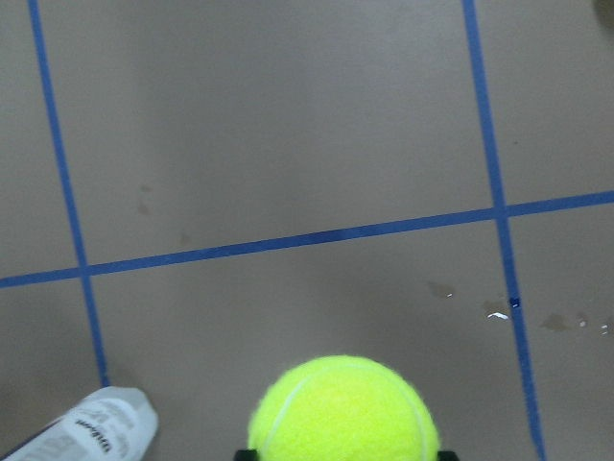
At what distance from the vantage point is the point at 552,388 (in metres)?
0.384

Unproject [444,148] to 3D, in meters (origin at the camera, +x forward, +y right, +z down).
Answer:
(0.389, 0.121, -0.071)

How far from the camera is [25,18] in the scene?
0.440 m

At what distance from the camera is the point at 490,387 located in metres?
0.392

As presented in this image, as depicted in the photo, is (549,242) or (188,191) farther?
(188,191)

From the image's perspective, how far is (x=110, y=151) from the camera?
1.424 ft

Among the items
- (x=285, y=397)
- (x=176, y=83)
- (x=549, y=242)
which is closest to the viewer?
(x=285, y=397)

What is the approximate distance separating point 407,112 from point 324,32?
0.105m

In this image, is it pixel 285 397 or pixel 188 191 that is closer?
pixel 285 397

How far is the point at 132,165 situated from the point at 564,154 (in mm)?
392

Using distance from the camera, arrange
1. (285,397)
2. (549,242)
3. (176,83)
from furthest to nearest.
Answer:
(176,83) > (549,242) > (285,397)

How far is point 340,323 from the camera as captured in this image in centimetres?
40.9

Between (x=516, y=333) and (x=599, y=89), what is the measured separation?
0.713 feet

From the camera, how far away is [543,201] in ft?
1.242

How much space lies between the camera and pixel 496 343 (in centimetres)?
38.9

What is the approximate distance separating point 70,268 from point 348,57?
0.341 metres

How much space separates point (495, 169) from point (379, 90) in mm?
123

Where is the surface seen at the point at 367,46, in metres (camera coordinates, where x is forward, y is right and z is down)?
(0.395, 0.054, -0.162)

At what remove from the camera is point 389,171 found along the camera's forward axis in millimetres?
396

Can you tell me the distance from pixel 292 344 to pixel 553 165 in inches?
10.99

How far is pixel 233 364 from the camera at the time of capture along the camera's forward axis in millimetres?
426

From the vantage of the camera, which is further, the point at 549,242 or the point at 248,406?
the point at 248,406

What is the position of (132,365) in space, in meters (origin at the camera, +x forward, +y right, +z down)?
(0.442, -0.174, 0.136)
